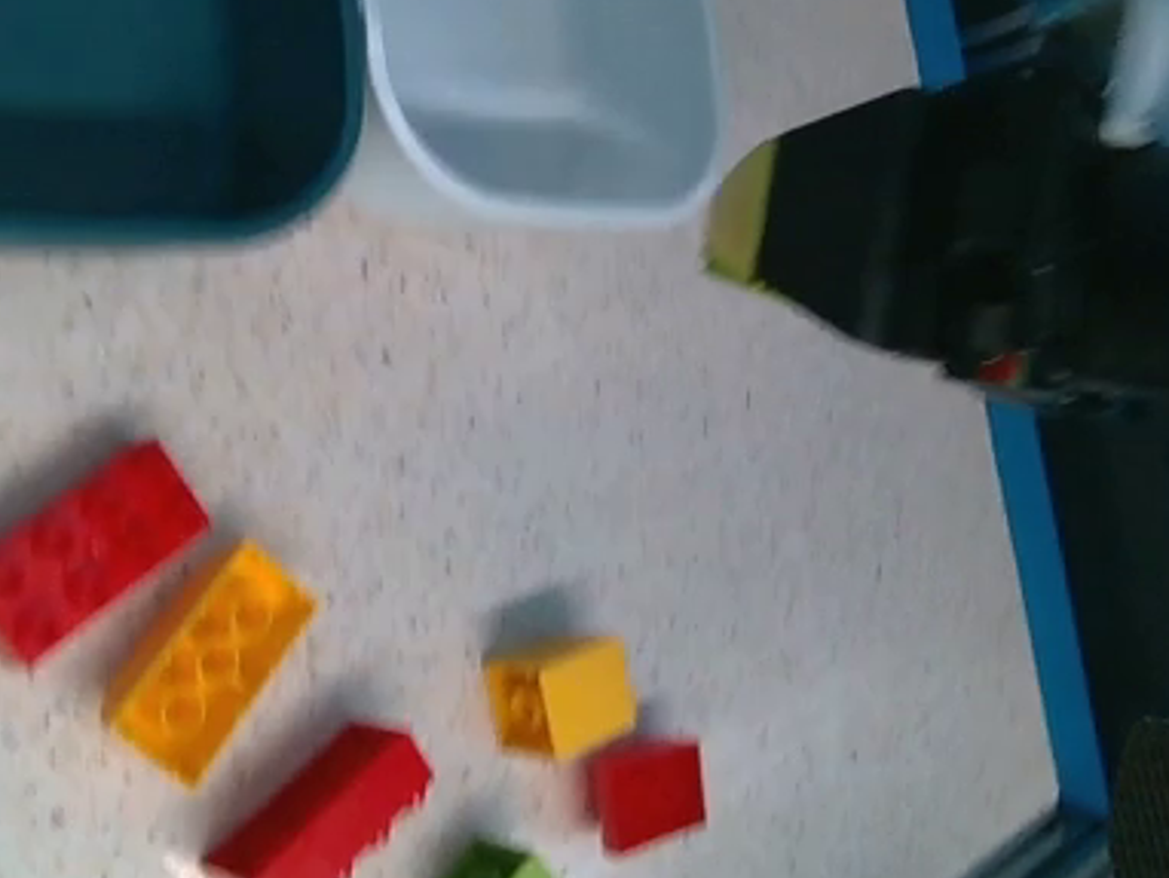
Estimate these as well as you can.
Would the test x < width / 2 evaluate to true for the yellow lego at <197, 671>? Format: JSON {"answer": "yes"}
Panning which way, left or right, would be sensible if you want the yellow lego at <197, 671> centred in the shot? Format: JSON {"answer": "left"}
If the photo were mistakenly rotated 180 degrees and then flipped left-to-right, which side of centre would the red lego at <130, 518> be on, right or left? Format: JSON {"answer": "left"}
